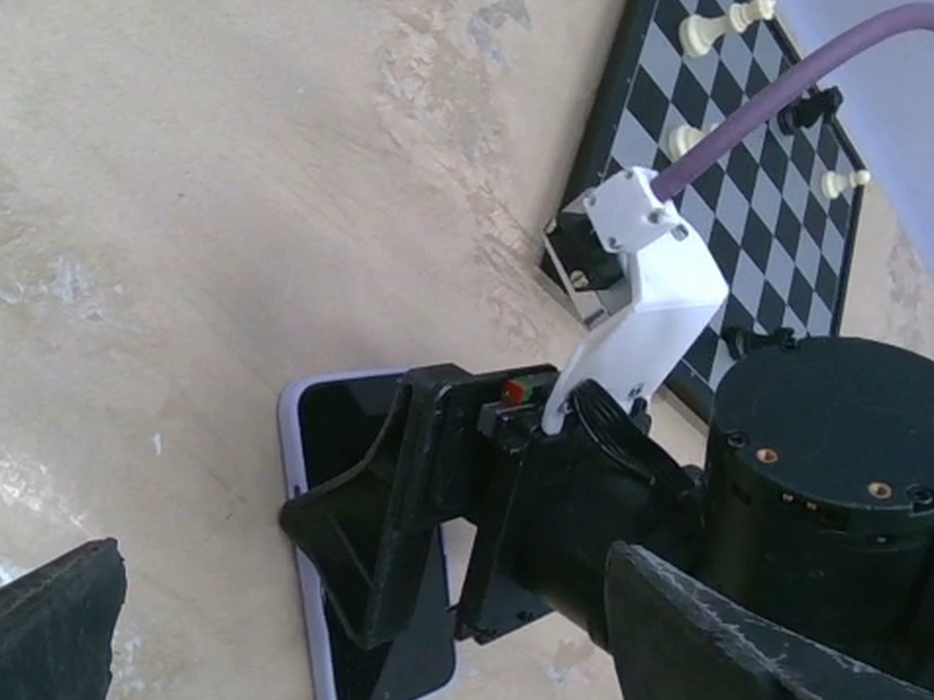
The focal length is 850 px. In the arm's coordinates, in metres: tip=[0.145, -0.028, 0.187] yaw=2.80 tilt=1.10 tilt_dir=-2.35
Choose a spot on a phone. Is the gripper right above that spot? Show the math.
Phone: pixel (375, 681)
Where the gripper would land: (38, 525)
Offset right in the picture ≈ 0.140 m
Offset up in the picture ≈ -0.068 m
Picture right, in the arm's axes = (cos(yaw), sin(yaw)) = (cos(2.80), sin(2.80)) = (-0.942, 0.335)
Picture up, in the arm's axes = (-sin(yaw), cos(yaw)) = (-0.335, -0.942)
Move = offset right · picture right + offset up · picture up = 0.140 · (-0.942, 0.335) + (-0.068) · (-0.335, -0.942) = (-0.109, 0.111) m
New position = tip + move = (0.145, -0.028) + (-0.109, 0.111) = (0.036, 0.083) m
Distance to move = √((-0.109)² + 0.111²) = 0.156 m
Lined up (within 0.02 m)? 0.156 ≥ 0.02, so no
